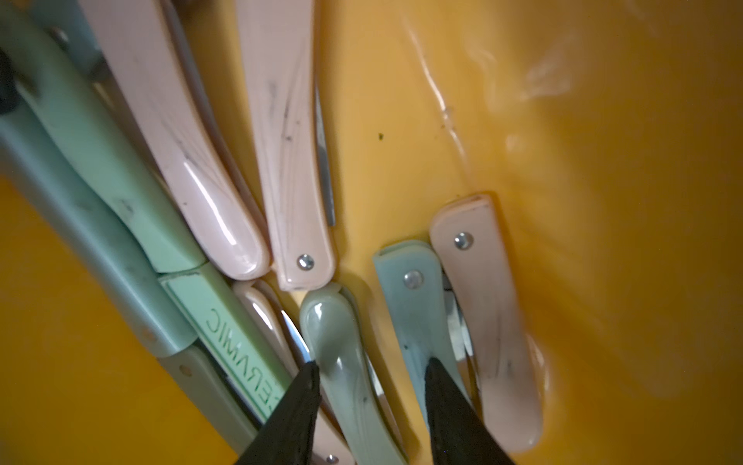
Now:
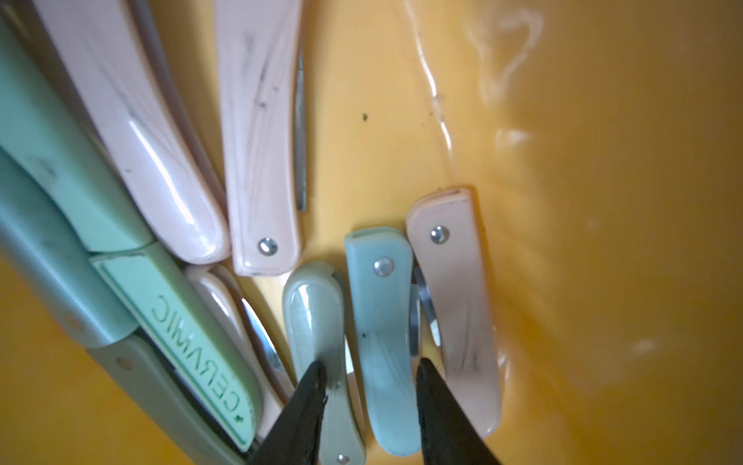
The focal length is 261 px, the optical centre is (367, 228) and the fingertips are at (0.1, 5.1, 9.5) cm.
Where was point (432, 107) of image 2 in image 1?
[443, 120]
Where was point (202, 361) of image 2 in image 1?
[249, 368]
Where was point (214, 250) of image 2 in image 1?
[255, 267]
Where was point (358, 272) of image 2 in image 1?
[390, 285]
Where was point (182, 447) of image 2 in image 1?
[234, 449]
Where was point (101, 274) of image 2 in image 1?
[167, 292]
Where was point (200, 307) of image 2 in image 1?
[245, 319]
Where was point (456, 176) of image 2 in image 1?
[473, 182]
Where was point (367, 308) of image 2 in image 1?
[404, 320]
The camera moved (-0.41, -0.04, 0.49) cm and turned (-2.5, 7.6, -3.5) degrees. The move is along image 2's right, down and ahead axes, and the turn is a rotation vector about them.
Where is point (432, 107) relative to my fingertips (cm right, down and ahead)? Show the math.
Match in image 1: (443, 120)
Lens distortion: small
Corrected for the turn = (443, 120) rotated by (2.5, -7.6, 3.5) degrees = (414, 114)
Shift in x = 414 - 432 = -18 px
Pixels from centre = 414 - 367 = 47 px
Depth = (focal length · move right - pixels from centre · move ahead) / shift = (261 · (-0.41) - 47 · 0.49) / (-18) = (-107.01 - 23.03) / (-18) = -130.04 / (-18) = 7.2 cm
Right of the camera ≈ 1.8 cm
Down from the camera ≈ -3.1 cm
Offset = (right, down, depth) - fingertips = (1.8, -3.1, 7.2) - (0.1, 5.1, 9.5) = (1.7, -8.2, -2.3) cm
Between the fingers? no
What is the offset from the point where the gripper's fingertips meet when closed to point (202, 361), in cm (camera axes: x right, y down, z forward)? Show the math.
Match in image 1: (249, 368)
Lens distortion: small
Corrected for the turn = (249, 368) rotated by (2.5, -7.6, 3.5) degrees = (199, 355)
Shift in y = 355 - 361 = -6 px, too small to triangulate
Depth ≈ 8.9 cm
Right of the camera ≈ -5.7 cm
Down from the camera ≈ 4.3 cm
Offset = (right, down, depth) - fingertips = (-5.7, 4.3, 8.9) - (0.1, 5.1, 9.5) = (-5.8, -0.8, -0.6) cm
Between the fingers? no
